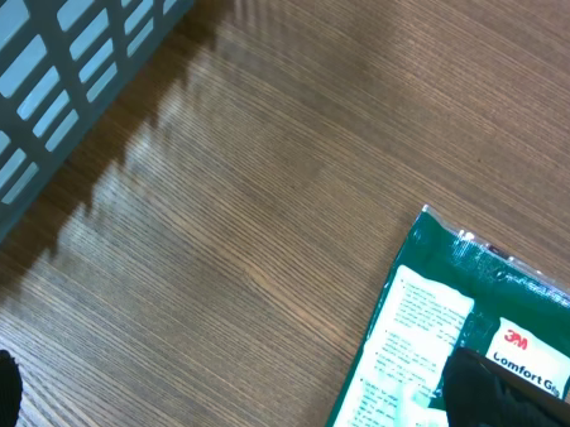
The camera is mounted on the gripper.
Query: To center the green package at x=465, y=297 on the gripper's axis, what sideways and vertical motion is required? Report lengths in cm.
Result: right by 15.0 / down by 8.5
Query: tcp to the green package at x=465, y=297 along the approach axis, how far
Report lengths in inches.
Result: 5.8
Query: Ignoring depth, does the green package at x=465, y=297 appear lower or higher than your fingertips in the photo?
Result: higher
